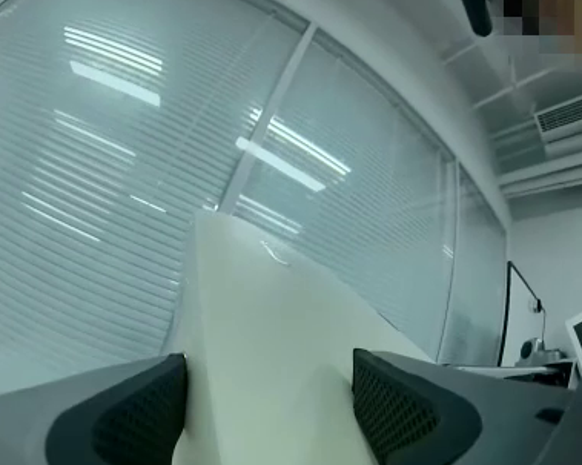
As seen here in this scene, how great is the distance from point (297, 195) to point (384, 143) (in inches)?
20.68

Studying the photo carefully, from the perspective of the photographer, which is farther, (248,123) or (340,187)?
(340,187)

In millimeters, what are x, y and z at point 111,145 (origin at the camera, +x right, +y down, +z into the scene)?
(-405, -208, 420)

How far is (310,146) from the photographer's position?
2.331ft

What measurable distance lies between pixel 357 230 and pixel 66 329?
821 mm

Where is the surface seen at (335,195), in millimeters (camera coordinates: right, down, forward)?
(141, -116, 728)

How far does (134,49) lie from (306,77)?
570 millimetres

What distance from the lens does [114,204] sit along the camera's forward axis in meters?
0.413

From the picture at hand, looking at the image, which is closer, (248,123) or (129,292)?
(129,292)

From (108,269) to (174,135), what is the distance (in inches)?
13.81

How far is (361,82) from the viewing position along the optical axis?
3.034 feet

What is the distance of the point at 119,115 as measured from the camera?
43.3cm

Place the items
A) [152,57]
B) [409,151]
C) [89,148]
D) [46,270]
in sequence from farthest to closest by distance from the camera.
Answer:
[409,151], [152,57], [89,148], [46,270]

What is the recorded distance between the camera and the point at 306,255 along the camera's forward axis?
63.9cm

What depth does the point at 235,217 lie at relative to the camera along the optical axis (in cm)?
55.4

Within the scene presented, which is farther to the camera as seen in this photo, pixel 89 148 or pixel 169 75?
pixel 169 75

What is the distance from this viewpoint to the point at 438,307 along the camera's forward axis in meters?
0.951

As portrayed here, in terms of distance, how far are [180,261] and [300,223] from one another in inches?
13.13

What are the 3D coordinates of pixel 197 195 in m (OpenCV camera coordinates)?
(-0.219, -0.089, 0.513)

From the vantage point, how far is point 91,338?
1.143ft

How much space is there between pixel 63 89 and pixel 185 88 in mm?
321

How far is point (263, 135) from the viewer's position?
619 mm

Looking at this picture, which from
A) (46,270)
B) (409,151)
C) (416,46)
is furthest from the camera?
(416,46)
